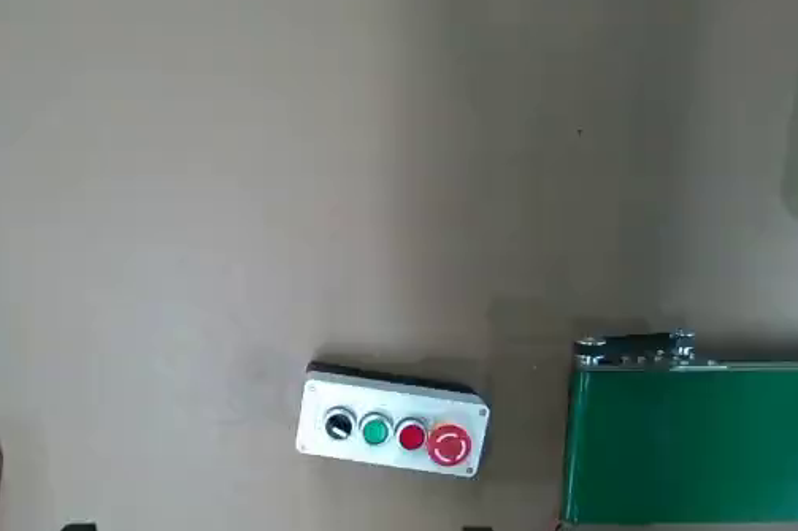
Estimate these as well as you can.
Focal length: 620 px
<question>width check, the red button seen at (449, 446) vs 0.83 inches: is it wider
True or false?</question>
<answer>True.</answer>
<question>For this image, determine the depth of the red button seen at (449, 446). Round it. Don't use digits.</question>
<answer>Twenty-one inches.</answer>
